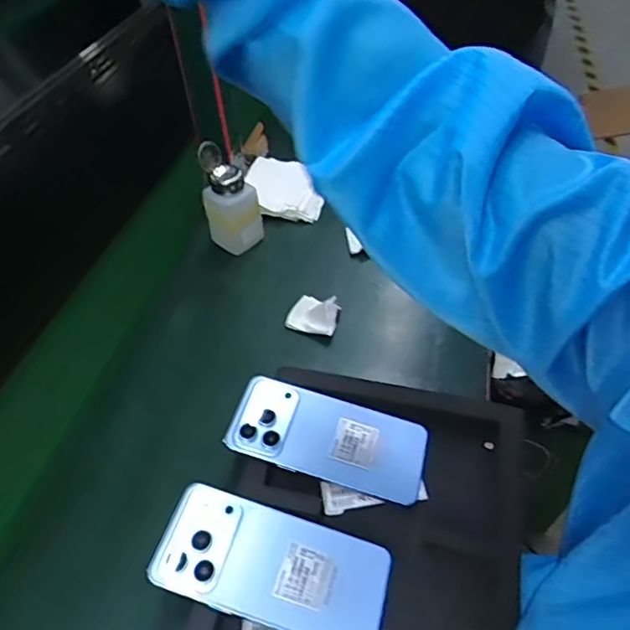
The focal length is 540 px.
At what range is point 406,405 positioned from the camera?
18.85 inches

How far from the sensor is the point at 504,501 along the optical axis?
17.63 inches

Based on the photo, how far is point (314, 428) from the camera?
46.2cm

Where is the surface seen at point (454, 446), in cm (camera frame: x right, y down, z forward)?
(12.1, 11.4, 46.9)

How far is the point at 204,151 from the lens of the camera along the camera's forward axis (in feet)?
1.978

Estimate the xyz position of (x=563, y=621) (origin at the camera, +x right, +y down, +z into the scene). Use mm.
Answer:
(122, 151, 266)

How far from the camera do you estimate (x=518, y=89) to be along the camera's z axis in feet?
0.810

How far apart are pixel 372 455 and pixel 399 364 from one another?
11.5cm

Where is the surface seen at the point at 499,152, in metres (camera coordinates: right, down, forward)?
(0.083, -0.073, 0.243)

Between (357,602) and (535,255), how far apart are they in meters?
0.274

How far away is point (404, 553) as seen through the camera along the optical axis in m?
0.398

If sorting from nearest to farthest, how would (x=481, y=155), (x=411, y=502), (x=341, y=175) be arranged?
(x=481, y=155) < (x=341, y=175) < (x=411, y=502)

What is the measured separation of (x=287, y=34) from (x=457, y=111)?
3.48 inches

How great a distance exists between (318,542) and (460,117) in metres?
0.307

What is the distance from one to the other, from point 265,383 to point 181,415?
114 mm

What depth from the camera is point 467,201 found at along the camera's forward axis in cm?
24.8

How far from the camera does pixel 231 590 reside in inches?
14.69

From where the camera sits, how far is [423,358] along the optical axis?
0.529 meters

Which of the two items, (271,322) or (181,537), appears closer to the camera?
(181,537)

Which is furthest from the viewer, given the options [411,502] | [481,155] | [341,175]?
[411,502]

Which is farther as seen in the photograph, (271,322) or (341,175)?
(271,322)

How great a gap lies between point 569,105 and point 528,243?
2.85 inches

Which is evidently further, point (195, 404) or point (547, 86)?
point (195, 404)
